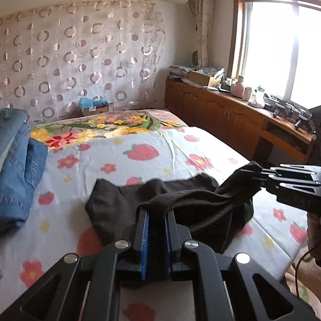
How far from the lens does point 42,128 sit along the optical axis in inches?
40.88

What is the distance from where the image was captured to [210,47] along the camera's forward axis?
174.2 centimetres

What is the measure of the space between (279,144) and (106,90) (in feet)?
6.22

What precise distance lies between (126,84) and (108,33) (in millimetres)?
704

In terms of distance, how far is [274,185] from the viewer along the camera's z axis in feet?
0.47

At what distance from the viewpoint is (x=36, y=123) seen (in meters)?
1.56

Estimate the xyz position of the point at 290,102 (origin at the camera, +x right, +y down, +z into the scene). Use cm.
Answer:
(129.3, -59.8, 120.8)

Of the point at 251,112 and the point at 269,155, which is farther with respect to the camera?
the point at 269,155

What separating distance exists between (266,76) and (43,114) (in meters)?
2.56

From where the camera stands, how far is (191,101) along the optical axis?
1828 millimetres

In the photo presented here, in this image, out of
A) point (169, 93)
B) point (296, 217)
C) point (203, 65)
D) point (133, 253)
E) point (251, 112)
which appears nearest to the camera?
point (133, 253)

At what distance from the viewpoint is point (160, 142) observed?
0.44 meters

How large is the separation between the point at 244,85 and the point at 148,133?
4.858 feet

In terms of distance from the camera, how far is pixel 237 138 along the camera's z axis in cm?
140.4

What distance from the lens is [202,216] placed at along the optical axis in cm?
13.8

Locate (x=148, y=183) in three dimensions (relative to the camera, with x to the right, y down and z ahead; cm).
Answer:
(-1.9, 3.7, 27.2)

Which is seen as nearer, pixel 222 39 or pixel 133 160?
pixel 133 160

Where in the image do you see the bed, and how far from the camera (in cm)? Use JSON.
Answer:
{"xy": [131, 151], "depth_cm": 38.7}

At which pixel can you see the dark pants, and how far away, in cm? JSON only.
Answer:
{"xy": [115, 205], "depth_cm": 22.8}
